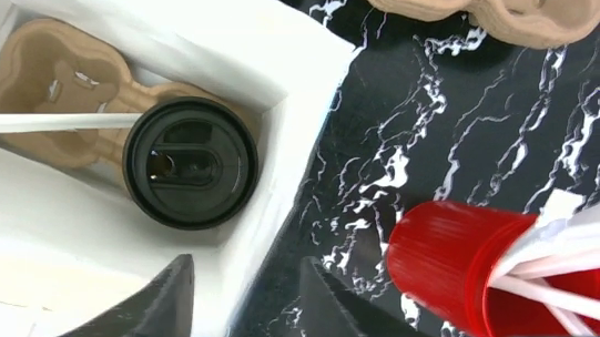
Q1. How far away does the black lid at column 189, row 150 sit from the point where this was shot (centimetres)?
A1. It's 27.3 centimetres away.

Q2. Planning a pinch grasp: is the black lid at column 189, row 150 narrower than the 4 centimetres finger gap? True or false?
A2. False.

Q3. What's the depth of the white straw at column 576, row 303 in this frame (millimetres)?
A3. 304 millimetres.

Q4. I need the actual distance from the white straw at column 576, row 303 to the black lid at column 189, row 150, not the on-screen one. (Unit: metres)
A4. 0.290 metres or so.

